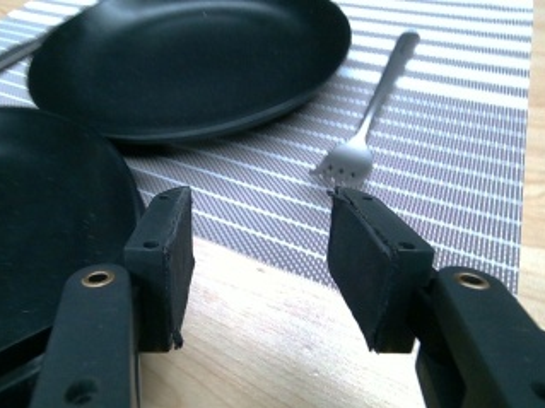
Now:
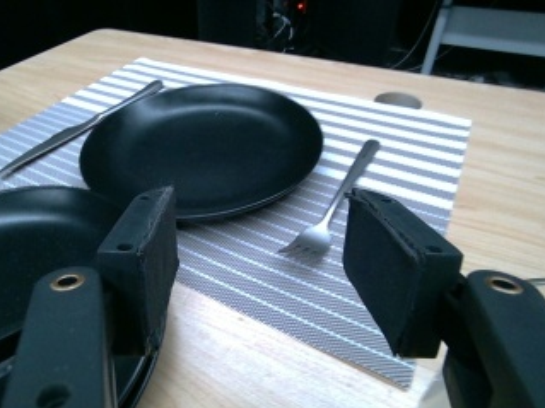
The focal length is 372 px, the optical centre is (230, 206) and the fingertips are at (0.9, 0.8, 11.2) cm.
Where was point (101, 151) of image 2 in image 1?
[57, 66]
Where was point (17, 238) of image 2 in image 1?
out of view
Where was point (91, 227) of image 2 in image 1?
[43, 159]
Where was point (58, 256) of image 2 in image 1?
[1, 200]
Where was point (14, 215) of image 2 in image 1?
out of view
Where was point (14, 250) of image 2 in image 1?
out of view
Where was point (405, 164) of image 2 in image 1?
[457, 59]
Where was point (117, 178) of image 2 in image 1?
[79, 97]
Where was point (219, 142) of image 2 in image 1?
[210, 45]
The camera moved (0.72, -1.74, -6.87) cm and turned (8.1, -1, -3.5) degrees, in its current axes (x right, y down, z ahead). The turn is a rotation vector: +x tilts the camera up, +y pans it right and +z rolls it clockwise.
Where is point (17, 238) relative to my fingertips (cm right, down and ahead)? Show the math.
Match in image 1: out of view, so can't triangulate
Estimated depth ≈ 25.9 cm
Right of the camera ≈ -15.0 cm
Down from the camera ≈ 2.3 cm
Offset = (right, down, depth) - fingertips = (-15.0, 2.3, 25.9) - (0.9, 0.8, 11.2) = (-15.9, 1.5, 14.7) cm
Between the fingers? no
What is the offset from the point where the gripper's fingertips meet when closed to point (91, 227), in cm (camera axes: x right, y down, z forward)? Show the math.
Match in image 1: (43, 159)
Lens distortion: small
Without the rotation = (43, 159) rotated by (-8.1, 1, 3.5) degrees = (54, 201)
Shift in x = 54 - 91 = -37 px
Pixels from centre = 54 - 230 = -176 px
Depth = (focal length × move right - pixels from centre × move ahead) / shift = (372 × 0.72 - (-176) × (-6.87)) / (-37) = (267.84 - 1209.12) / (-37) = -941.28 / (-37) = 25.4 cm
Right of the camera = (x - centre x) × depth / focal length = (91 - 230) × 25.4 / 372 = -9.5 cm
Down from the camera = (y - centre y) × depth / focal length = (227 - 206) × 25.4 / 372 = 1.4 cm
Offset = (right, down, depth) - fingertips = (-9.5, 1.4, 25.4) - (0.9, 0.8, 11.2) = (-10.4, 0.6, 14.2) cm
Between the fingers? no
